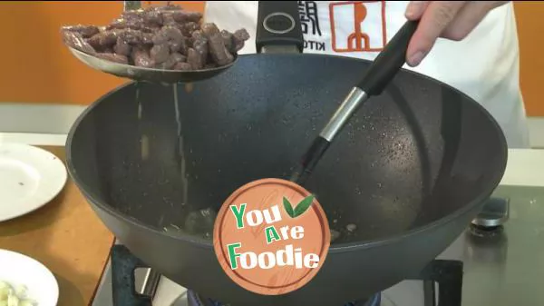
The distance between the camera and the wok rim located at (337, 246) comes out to 66.5 cm.
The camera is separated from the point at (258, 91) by 94.7 cm.
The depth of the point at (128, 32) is 85.1 cm.
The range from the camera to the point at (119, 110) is 86.2 cm.
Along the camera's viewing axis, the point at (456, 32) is 74.1 cm out.
